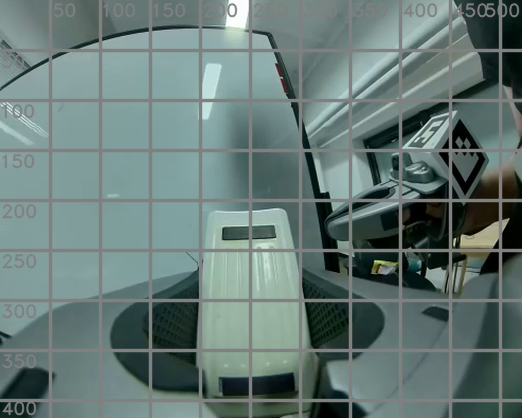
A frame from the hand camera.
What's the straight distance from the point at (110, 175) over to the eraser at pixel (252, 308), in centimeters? approx 31.6 centimeters
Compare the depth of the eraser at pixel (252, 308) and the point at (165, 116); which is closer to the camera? Looks like the eraser at pixel (252, 308).
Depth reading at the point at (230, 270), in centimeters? Its depth is about 8.3 centimeters.
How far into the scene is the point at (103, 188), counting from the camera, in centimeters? The point at (103, 188) sits about 20.5 centimeters away.
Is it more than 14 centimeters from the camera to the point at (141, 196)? yes
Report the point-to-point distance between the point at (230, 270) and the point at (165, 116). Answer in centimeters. 33.1 centimeters
